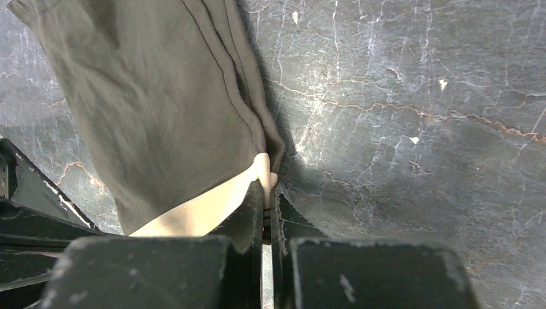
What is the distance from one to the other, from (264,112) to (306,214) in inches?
2.30

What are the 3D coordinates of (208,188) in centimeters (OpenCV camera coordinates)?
(-4.0, 2.1, 17.9)

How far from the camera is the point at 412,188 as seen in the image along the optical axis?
0.121 metres

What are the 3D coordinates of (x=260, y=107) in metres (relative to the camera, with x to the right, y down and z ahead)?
(-0.006, -0.026, 0.149)

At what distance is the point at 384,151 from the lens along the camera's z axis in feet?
0.408

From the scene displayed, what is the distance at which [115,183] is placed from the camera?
0.221 meters

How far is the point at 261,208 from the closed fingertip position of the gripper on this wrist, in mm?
47

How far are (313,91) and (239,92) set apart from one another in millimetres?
42

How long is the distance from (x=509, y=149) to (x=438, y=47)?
4.6cm

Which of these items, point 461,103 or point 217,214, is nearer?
point 461,103

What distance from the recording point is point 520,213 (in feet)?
0.339

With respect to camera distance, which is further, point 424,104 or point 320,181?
point 320,181

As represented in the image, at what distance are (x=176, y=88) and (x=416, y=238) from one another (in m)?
0.158

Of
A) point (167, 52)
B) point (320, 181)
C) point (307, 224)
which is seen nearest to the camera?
point (307, 224)

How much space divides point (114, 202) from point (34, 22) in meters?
0.191

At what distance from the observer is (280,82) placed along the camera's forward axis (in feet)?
0.474

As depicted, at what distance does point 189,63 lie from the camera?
169 mm

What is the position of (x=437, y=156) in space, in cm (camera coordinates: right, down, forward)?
(6.8, 0.0, 11.4)

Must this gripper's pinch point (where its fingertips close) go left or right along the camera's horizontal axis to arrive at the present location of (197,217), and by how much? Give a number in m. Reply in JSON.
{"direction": "left", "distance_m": 0.048}

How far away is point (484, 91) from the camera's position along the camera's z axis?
0.337ft

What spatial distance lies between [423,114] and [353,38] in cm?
4.5

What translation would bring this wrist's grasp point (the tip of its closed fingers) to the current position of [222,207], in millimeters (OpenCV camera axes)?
(-29, 16, 27)

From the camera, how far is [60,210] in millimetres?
300

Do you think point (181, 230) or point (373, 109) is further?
point (181, 230)

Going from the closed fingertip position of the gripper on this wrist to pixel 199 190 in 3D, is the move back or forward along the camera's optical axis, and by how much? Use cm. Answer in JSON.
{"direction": "forward", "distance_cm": 3.3}

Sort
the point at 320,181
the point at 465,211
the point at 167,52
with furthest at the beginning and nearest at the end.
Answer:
the point at 167,52
the point at 320,181
the point at 465,211

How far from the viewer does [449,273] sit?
0.104 ft
